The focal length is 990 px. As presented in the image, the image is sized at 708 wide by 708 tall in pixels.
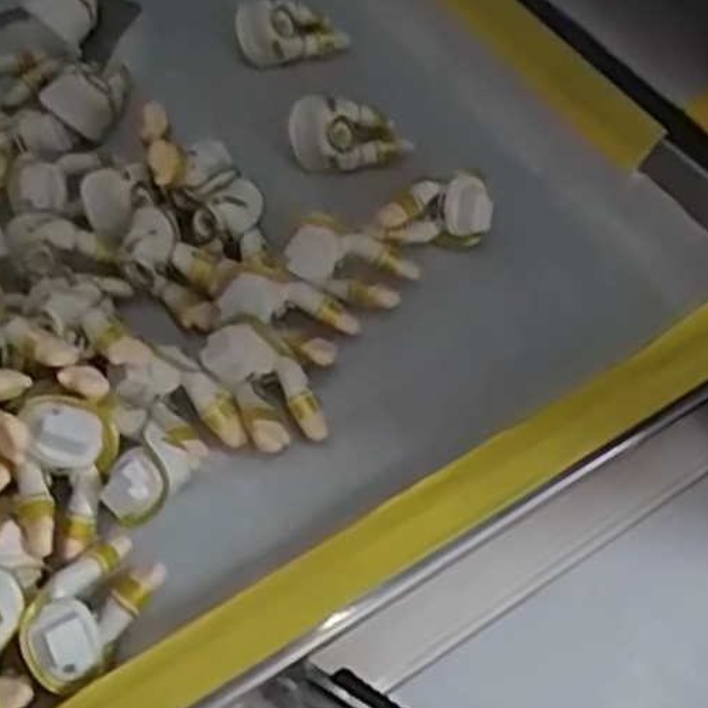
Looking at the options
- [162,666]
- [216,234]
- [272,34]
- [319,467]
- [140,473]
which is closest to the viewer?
[162,666]

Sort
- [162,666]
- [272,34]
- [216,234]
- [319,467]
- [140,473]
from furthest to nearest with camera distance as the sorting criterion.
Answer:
[272,34]
[216,234]
[319,467]
[140,473]
[162,666]

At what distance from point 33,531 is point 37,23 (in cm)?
16.8

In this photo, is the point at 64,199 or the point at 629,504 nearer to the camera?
the point at 629,504

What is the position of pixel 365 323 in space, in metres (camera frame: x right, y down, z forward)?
(0.003, -0.007, 0.238)

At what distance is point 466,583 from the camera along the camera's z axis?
0.193m

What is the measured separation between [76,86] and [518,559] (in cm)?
18.0

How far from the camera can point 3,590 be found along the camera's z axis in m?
0.185

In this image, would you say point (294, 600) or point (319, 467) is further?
point (319, 467)

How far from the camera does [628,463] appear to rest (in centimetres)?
20.0

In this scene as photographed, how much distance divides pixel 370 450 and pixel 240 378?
0.033 meters

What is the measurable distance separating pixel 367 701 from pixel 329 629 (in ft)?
0.058

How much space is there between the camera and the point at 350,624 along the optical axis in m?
0.182

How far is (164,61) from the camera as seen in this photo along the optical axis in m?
0.358

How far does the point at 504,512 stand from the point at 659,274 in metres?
0.084

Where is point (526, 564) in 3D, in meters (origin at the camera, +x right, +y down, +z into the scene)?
(0.035, 0.043, 0.201)

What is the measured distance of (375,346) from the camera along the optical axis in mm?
236

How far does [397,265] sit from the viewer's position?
0.240 meters

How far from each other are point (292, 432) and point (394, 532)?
0.044 metres

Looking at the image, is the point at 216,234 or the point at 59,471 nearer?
the point at 59,471

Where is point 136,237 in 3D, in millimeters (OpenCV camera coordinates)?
(-52, -28, 241)

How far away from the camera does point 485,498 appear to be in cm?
19.3

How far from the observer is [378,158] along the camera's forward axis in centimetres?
27.1
